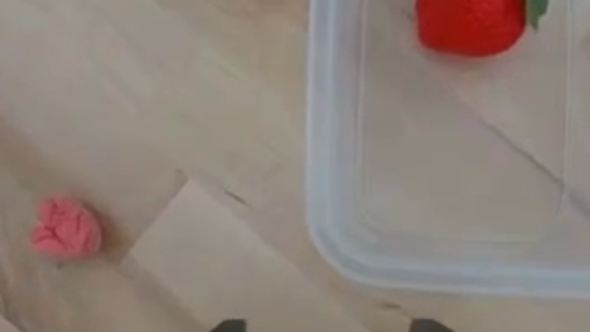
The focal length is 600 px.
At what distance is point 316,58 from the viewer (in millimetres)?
198

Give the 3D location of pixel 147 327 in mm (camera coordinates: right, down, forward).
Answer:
(-59, 65, 236)

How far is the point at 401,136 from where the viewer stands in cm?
24.6

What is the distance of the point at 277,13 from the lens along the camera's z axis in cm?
25.7

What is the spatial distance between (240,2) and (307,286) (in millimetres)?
120

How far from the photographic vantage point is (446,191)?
0.793 ft

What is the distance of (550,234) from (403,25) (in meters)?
0.10

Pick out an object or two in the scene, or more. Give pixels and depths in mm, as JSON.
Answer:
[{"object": "red toy strawberry", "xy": [477, 0], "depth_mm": 219}]

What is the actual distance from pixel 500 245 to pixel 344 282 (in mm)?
63

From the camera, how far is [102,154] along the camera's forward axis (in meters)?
0.25

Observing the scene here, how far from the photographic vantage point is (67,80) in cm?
25.5

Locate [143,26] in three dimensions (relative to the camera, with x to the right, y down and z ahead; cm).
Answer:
(-6.3, -5.7, 25.8)

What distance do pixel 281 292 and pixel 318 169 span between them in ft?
0.22

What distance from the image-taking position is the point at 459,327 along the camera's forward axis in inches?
9.15

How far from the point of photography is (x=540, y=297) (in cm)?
23.4
